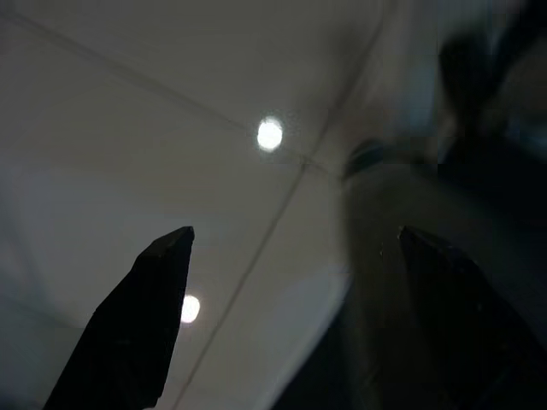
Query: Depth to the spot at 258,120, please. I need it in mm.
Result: approx. 650 mm
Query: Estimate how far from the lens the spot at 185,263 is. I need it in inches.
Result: approx. 4.2 in
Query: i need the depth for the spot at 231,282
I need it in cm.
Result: approx. 76.2 cm
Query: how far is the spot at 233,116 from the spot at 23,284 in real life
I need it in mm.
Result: approx. 661 mm
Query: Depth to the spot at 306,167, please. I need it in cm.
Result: approx. 67.5 cm
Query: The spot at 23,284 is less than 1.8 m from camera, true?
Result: yes
